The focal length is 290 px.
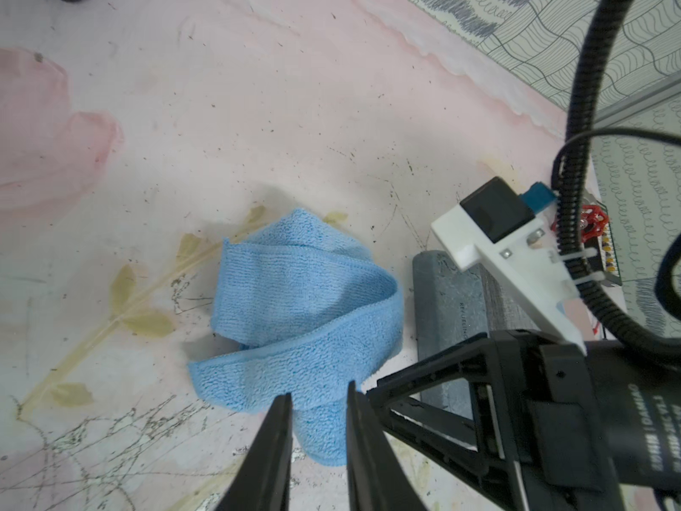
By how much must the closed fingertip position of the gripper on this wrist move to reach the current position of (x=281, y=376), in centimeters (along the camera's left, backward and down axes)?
(2.7, -6.5, 1.5)

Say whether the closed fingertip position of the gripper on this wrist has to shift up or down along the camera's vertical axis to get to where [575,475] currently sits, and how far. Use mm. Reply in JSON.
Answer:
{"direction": "down", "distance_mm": 29}

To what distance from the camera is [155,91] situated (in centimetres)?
20.6

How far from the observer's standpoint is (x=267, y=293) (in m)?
0.182

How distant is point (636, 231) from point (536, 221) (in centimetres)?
70.3

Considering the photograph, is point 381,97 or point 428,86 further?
point 428,86

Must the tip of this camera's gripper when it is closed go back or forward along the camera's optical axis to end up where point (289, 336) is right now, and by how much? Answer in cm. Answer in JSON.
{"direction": "forward", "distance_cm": 7.8}

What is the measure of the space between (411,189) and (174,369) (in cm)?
27.6

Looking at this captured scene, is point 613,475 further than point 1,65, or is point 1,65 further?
point 1,65

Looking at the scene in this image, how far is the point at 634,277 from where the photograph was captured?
639 mm

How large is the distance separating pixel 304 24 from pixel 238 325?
0.970 ft

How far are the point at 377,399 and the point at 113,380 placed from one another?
0.157 metres

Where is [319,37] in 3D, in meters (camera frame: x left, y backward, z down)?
(0.024, -0.304, -0.220)

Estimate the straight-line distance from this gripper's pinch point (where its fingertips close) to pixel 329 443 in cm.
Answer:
9.4

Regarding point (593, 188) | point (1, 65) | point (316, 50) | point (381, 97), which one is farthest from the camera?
point (593, 188)

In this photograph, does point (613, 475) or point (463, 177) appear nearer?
point (613, 475)

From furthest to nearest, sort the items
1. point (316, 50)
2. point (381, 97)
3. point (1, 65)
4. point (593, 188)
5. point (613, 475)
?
point (593, 188)
point (381, 97)
point (316, 50)
point (1, 65)
point (613, 475)

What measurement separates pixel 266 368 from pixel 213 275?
0.261ft

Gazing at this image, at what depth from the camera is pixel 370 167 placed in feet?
0.994

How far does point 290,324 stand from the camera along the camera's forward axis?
175 millimetres

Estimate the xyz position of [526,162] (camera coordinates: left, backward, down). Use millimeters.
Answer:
(-297, -481, -141)

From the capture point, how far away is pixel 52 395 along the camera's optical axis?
147mm

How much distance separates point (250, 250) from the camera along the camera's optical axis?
0.186m

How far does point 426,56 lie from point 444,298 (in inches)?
12.59

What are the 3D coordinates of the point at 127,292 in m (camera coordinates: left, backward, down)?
(0.136, -0.173, 0.022)

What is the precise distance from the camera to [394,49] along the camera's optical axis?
36.8cm

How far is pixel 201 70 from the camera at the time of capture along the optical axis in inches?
8.96
